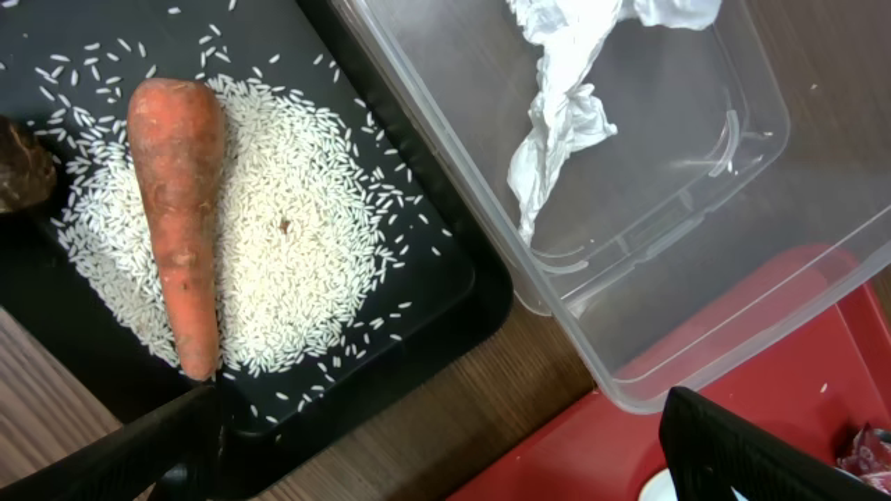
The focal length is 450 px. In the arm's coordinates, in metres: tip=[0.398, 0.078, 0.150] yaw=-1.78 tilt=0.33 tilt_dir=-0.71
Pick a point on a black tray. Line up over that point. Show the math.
Black tray: pixel (460, 284)
Going straight down, the gripper lands at: (398, 264)
Offset right in the picture ≈ 0.034 m
Offset up in the picture ≈ -0.013 m
Picture right, in the arm's axes = (cos(yaw), sin(yaw)) = (cos(-1.78), sin(-1.78)) = (-0.208, -0.978)
Picture up, in the arm's axes = (-sin(yaw), cos(yaw)) = (0.978, -0.208)
Move = offset right × picture right + offset up × picture up = 0.034 × (-0.208, -0.978) + (-0.013) × (0.978, -0.208) = (-0.020, -0.031) m
Goal = tip + move = (0.398, 0.078) + (-0.020, -0.031) = (0.378, 0.047) m
Length of the move = √((-0.020)² + (-0.031)²) = 0.037 m
Lined up before moving (within 0.02 m)? 0.037 ≥ 0.02, so no
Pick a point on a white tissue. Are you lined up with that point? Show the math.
White tissue: pixel (567, 25)
Going straight down, the gripper lands at: (398, 264)
Offset right in the picture ≈ 0.075 m
Offset up in the picture ≈ 0.115 m
Picture right, in the arm's axes = (cos(yaw), sin(yaw)) = (cos(-1.78), sin(-1.78)) = (-0.208, -0.978)
Picture up, in the arm's axes = (-sin(yaw), cos(yaw)) = (0.978, -0.208)
Move = offset right × picture right + offset up × picture up = 0.075 × (-0.208, -0.978) + 0.115 × (0.978, -0.208) = (0.097, -0.097) m
Goal = tip + move = (0.398, 0.078) + (0.097, -0.097) = (0.495, -0.019) m
Length of the move = √(0.097² + (-0.097)²) = 0.137 m
Lined up (within 0.02 m)? 0.137 ≥ 0.02, so no
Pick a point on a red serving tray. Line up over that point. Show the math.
Red serving tray: pixel (809, 390)
Going straight down, the gripper lands at: (398, 264)
Offset right in the picture ≈ 0.281 m
Offset up in the picture ≈ -0.097 m
Picture right, in the arm's axes = (cos(yaw), sin(yaw)) = (cos(-1.78), sin(-1.78)) = (-0.208, -0.978)
Picture up, in the arm's axes = (-sin(yaw), cos(yaw)) = (0.978, -0.208)
Move = offset right × picture right + offset up × picture up = 0.281 × (-0.208, -0.978) + (-0.097) × (0.978, -0.208) = (-0.153, -0.255) m
Goal = tip + move = (0.398, 0.078) + (-0.153, -0.255) = (0.245, -0.177) m
Length of the move = √((-0.153)² + (-0.255)²) = 0.297 m
Lined up before moving (within 0.02 m)? 0.297 ≥ 0.02, so no
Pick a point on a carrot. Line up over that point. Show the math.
Carrot: pixel (174, 116)
Going straight down, the gripper lands at: (398, 264)
Offset right in the picture ≈ -0.093 m
Offset up in the picture ≈ 0.072 m
Picture right, in the arm's axes = (cos(yaw), sin(yaw)) = (cos(-1.78), sin(-1.78)) = (-0.208, -0.978)
Picture up, in the arm's axes = (-sin(yaw), cos(yaw)) = (0.978, -0.208)
Move = offset right × picture right + offset up × picture up = -0.093 × (-0.208, -0.978) + 0.072 × (0.978, -0.208) = (0.090, 0.076) m
Goal = tip + move = (0.398, 0.078) + (0.090, 0.076) = (0.488, 0.154) m
Length of the move = √(0.090² + 0.076²) = 0.118 m
Lined up before moving (within 0.02 m)? 0.118 ≥ 0.02, so no
